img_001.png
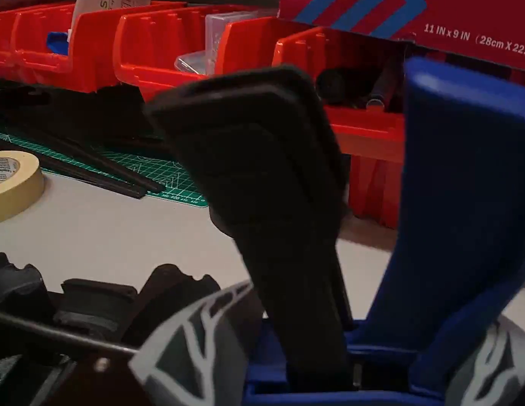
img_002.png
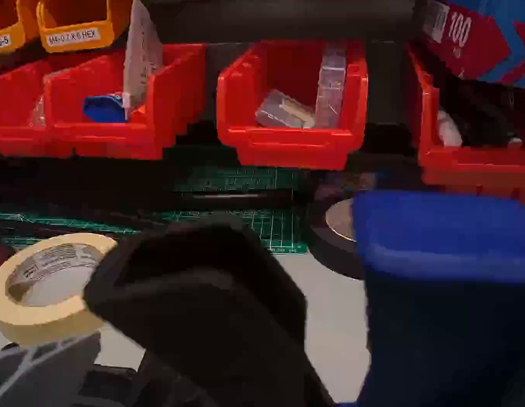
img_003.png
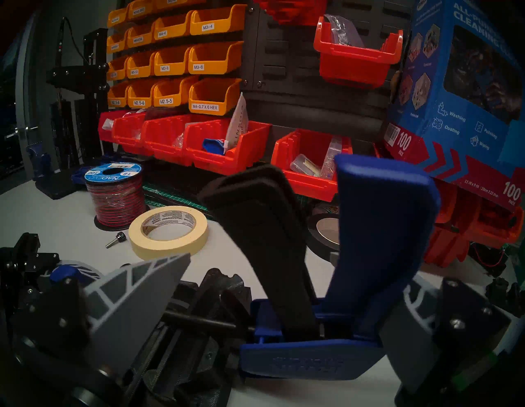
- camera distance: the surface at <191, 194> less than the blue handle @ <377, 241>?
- No.
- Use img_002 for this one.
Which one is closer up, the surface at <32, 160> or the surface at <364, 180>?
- Closer: the surface at <364, 180>
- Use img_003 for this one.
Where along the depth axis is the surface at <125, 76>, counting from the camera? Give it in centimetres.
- About 43.9 cm from the camera.
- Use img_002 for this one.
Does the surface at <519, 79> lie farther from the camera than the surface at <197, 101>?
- No.
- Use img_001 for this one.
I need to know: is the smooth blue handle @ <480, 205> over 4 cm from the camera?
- Yes.
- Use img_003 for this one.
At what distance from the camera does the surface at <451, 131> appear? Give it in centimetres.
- Looks like 16.4 cm.
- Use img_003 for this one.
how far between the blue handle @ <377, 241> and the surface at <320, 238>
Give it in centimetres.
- Looks like 26.3 cm.
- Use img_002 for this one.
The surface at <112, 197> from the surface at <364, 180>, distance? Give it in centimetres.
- 28.9 cm
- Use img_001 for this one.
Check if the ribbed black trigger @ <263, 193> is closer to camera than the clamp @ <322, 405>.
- Yes.
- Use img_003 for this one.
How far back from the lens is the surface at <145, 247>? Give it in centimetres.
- I'd say 24.7 cm.
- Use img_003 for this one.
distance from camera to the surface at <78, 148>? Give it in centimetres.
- Roughly 51.0 cm from the viewpoint.
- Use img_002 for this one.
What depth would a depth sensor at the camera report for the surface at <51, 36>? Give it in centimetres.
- It's about 37.2 cm away.
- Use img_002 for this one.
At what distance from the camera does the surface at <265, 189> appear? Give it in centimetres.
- The surface at <265, 189> sits about 40.8 cm away.
